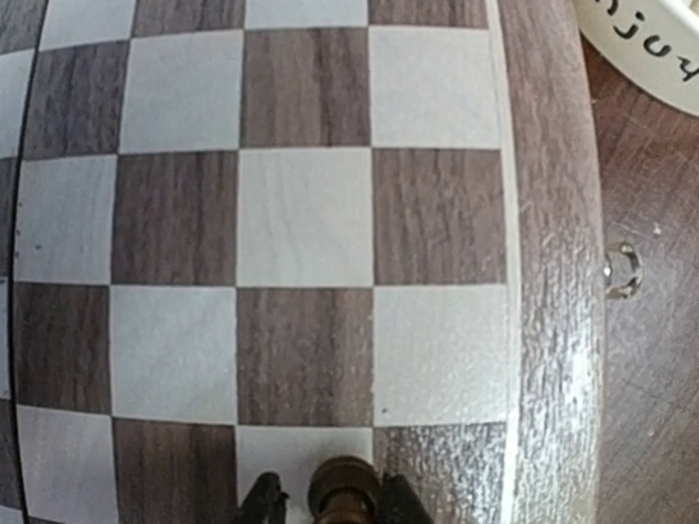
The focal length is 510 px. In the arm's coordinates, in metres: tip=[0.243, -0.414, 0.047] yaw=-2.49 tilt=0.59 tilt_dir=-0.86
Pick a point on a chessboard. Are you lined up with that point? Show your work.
Chessboard: pixel (180, 178)
Where the gripper would land: (333, 496)
Gap right in the image ≈ -0.035 m
Gap up in the image ≈ 0.066 m
Image right, in the arm's axes = (cos(yaw), sin(yaw)) = (cos(-2.49), sin(-2.49)) = (-0.795, -0.606)
Image up, in the arm's axes = (-sin(yaw), cos(yaw)) = (0.606, -0.795)
Move = gap right × image right + gap up × image up = -0.035 × (-0.795, -0.606) + 0.066 × (0.606, -0.795) = (0.068, -0.031) m
Target = tip + move = (0.243, -0.414) + (0.068, -0.031) = (0.311, -0.445) m
Distance to move = √(0.068² + (-0.031)²) = 0.075 m
Lined up (within 0.02 m)? 0.075 ≥ 0.02, so no
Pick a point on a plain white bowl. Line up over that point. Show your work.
Plain white bowl: pixel (657, 41)
Where the gripper would land: (333, 496)
Gap right in the image ≈ 0.088 m
Gap up in the image ≈ 0.107 m
Image right, in the arm's axes = (cos(yaw), sin(yaw)) = (cos(-2.49), sin(-2.49)) = (-0.795, -0.606)
Image up, in the arm's axes = (-sin(yaw), cos(yaw)) = (0.606, -0.795)
Move = gap right × image right + gap up × image up = 0.088 × (-0.795, -0.606) + 0.107 × (0.606, -0.795) = (-0.005, -0.138) m
Target = tip + move = (0.243, -0.414) + (-0.005, -0.138) = (0.238, -0.552) m
Distance to move = √((-0.005)² + (-0.138)²) = 0.138 m
Lined up before moving (within 0.02 m)? 0.138 ≥ 0.02, so no
